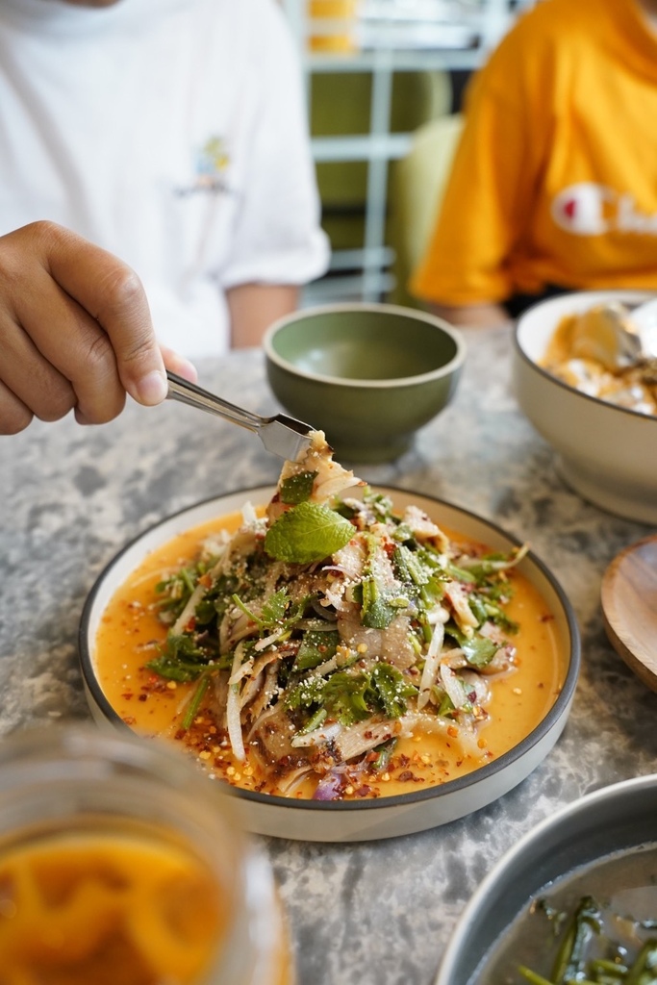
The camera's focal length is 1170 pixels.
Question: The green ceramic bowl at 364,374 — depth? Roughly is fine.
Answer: 76cm

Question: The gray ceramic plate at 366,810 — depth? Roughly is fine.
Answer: 45cm

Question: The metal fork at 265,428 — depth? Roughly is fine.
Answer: 56cm

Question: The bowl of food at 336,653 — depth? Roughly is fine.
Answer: 51cm

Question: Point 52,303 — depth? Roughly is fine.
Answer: 54cm

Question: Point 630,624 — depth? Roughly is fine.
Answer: 54cm

